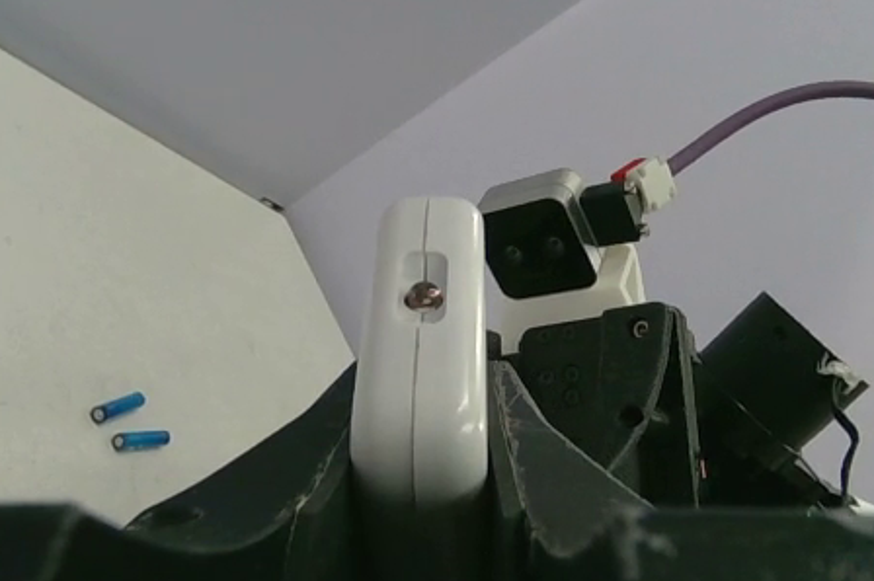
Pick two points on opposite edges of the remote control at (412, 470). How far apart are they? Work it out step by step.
True size ≈ 1.5 cm
Endpoints: (354, 471), (487, 469)
Size in the image = √((487 - 354)² + (471 - 469)²) = 133 px
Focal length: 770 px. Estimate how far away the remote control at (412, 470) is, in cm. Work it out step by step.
Distance from the camera = focal length · true size / size in the image = 770 · 1.5 / 133 = 8.7 cm
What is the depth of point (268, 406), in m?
0.653
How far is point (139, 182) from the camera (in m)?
0.688
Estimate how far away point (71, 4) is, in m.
0.643
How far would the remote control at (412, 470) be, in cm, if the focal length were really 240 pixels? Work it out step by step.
Distance from the camera = focal length · true size / size in the image = 240 · 1.5 / 133 = 2.7 cm
